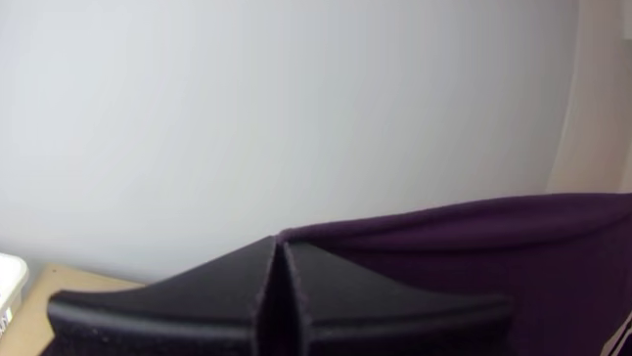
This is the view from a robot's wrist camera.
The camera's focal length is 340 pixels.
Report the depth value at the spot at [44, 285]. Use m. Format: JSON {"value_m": 0.466}
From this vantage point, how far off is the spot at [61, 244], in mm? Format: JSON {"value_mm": 639}
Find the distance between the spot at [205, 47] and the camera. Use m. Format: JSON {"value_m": 0.634}
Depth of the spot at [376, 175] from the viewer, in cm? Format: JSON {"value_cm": 81.3}
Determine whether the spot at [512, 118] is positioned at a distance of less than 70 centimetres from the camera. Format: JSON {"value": false}
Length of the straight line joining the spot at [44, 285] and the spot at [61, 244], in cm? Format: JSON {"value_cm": 20.6}
